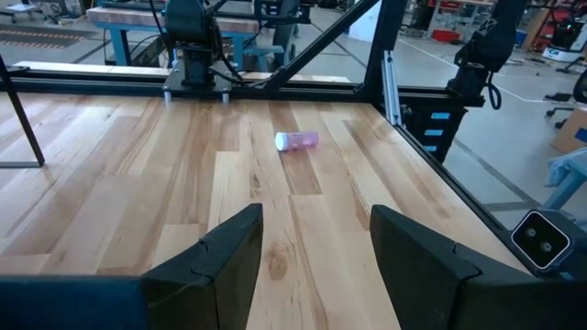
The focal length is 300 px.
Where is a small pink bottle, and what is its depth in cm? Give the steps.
Pixel: (290, 141)
Edges: (275, 141), (317, 140)
Span in the image = √((317 - 275)² + (141 - 140)²) = 42 px
Physical span ≈ 6.6 cm
Depth = focal length · physical span / span in the image = 300 · 6.6 / 42 = 47.1 cm
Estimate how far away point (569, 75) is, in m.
4.259
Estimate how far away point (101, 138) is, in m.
0.422
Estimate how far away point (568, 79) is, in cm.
427.6
